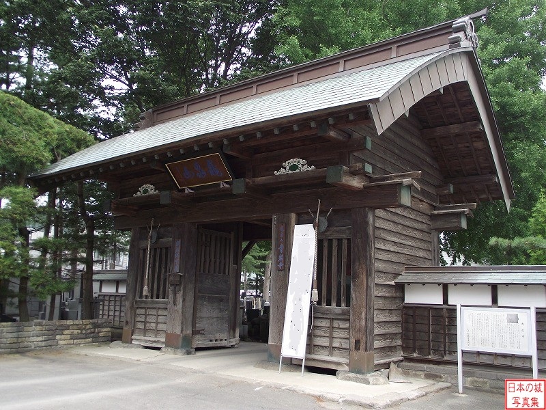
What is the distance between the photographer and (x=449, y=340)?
8961mm

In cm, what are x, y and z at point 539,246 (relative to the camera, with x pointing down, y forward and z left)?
(108, 1265, -699)

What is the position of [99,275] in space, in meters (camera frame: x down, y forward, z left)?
(2.19, 15.07, 5.41)

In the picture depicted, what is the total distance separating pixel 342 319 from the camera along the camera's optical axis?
855 centimetres

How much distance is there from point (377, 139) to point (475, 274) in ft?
10.2

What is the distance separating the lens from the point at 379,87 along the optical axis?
731cm

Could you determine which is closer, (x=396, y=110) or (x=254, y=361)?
(x=396, y=110)

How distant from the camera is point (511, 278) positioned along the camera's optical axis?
8227 mm

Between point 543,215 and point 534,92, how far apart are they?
449cm

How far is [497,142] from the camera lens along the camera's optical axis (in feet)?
35.8

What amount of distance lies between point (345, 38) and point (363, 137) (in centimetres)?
1116

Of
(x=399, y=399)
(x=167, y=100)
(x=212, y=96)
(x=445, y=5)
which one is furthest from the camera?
(x=167, y=100)

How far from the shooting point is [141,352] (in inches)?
428

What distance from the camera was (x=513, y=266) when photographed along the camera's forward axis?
853 centimetres

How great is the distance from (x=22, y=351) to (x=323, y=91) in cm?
853

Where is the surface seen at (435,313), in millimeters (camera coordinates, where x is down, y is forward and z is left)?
(2065, 9141, -3087)

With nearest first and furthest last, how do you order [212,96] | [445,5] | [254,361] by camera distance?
[254,361] < [212,96] < [445,5]

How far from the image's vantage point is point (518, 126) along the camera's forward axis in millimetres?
15609

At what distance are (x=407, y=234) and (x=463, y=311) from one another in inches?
105

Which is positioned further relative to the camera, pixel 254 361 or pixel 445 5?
pixel 445 5

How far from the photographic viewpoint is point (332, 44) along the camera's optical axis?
18.9m

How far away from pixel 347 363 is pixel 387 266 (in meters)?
2.08

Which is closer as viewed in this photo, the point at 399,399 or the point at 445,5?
the point at 399,399
